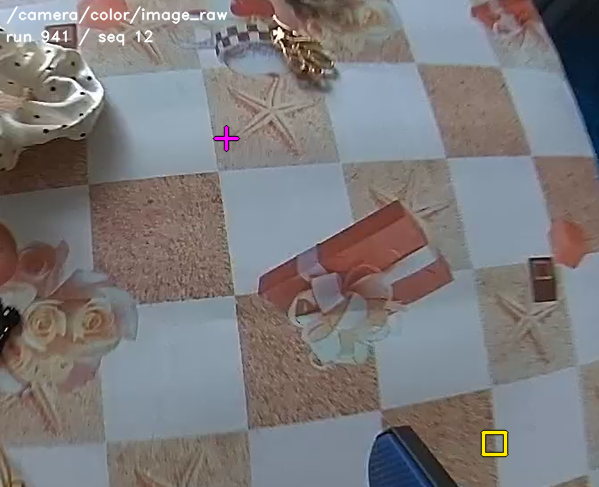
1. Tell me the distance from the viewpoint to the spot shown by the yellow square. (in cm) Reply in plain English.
27.0 cm from the camera.
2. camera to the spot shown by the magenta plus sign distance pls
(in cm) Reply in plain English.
It's about 28.3 cm away.
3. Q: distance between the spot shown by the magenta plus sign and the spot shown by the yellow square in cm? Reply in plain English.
Best guess: 21.5 cm.
